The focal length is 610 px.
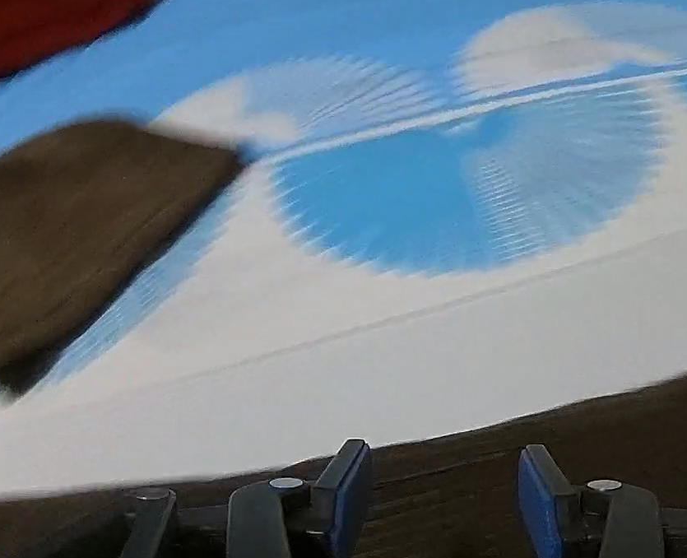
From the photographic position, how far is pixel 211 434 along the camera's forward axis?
0.967ft

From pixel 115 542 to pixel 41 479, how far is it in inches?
10.36

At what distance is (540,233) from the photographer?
0.34 m

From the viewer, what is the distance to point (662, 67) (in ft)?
1.43

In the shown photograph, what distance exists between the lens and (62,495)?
280 millimetres

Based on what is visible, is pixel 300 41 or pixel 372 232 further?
pixel 300 41

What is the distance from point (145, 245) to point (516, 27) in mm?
378

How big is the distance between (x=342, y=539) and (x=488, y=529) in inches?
5.86

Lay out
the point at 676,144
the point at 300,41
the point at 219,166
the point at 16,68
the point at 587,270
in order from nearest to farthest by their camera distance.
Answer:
the point at 587,270, the point at 676,144, the point at 219,166, the point at 300,41, the point at 16,68

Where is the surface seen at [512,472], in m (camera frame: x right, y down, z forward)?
(0.068, 0.079, 0.237)

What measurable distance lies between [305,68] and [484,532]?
17.57 inches

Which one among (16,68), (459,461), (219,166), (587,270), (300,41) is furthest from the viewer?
(16,68)

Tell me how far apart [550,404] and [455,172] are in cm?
18.2

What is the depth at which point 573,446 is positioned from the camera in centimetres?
23.6

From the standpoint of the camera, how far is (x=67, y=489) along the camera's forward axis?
29.0 centimetres

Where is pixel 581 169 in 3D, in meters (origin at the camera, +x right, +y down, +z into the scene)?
(0.149, -0.072, 0.367)

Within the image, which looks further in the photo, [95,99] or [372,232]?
[95,99]

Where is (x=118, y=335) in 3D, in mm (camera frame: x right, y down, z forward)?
(-139, 32, 360)

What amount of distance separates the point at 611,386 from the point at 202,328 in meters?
0.22

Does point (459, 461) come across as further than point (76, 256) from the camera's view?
No

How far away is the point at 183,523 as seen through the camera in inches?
3.52

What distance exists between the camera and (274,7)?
68.8cm

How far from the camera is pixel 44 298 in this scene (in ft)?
1.26
